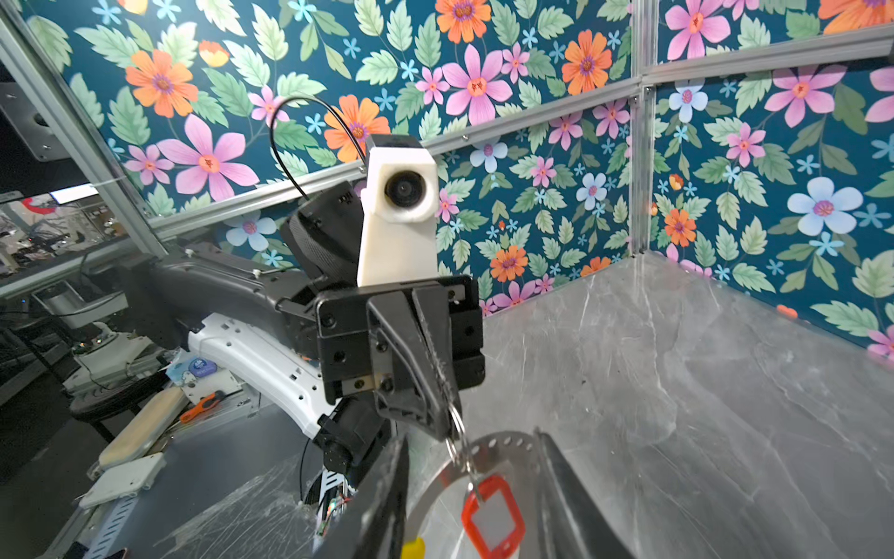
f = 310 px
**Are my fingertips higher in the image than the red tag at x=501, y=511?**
yes

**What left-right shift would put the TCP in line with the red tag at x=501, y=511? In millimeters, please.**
right 12 millimeters

